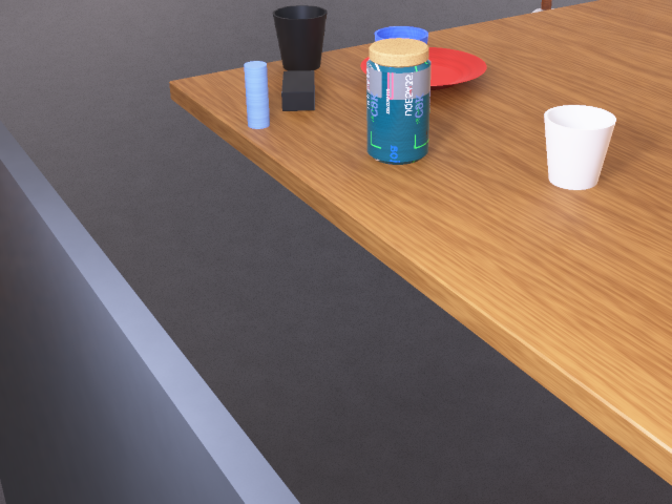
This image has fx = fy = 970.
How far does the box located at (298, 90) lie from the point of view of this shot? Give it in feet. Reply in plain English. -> 4.3 feet or so.
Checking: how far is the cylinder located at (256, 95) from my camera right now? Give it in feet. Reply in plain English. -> 4.0 feet from the camera.
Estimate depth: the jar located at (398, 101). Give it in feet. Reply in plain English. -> 3.6 feet or so.
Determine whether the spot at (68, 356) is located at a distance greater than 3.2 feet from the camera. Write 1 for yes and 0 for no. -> 0
